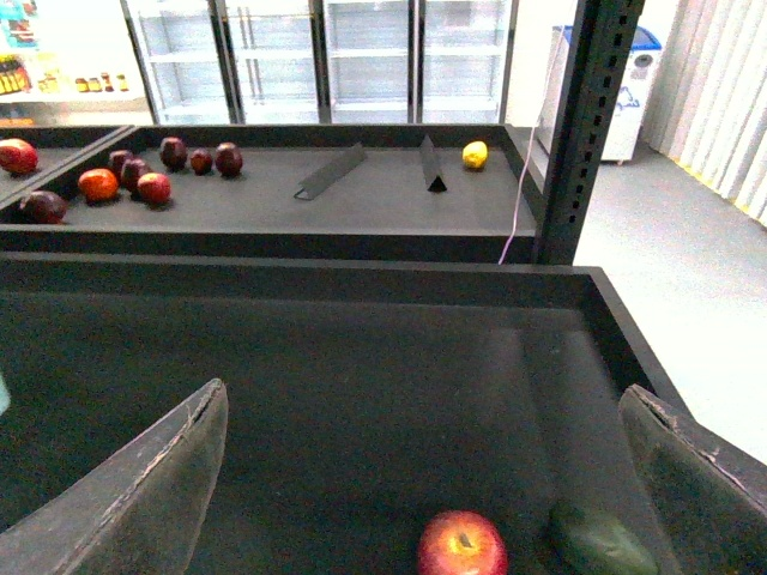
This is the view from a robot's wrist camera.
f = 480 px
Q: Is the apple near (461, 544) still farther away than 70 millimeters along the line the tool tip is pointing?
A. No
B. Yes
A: B
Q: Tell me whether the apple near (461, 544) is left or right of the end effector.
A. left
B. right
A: B
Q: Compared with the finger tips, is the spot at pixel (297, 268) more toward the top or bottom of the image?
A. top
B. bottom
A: A
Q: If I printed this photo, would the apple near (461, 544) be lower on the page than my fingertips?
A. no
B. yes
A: B
